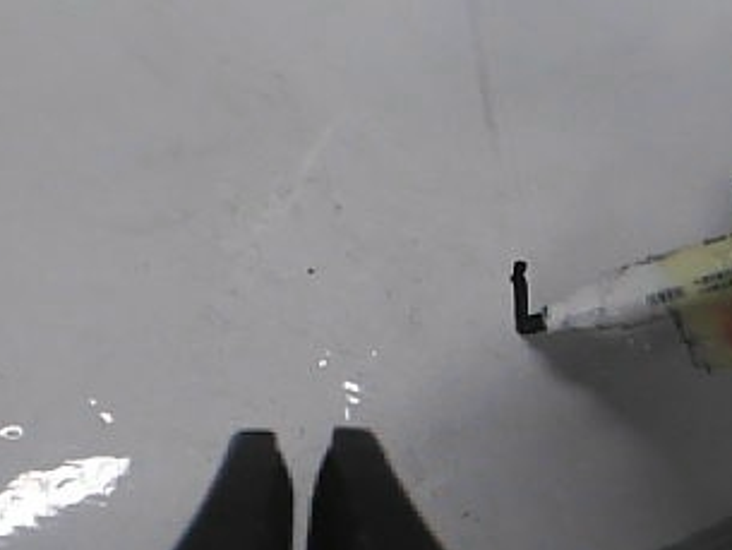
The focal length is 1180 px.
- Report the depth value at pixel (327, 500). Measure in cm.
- 9.8 cm
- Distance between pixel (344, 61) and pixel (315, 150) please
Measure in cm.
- 2.6 cm
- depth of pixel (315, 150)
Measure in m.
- 0.288 m
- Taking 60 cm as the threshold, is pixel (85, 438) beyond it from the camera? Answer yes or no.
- no
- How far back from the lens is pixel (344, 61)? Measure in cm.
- 29.6 cm
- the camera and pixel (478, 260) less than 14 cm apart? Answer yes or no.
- no
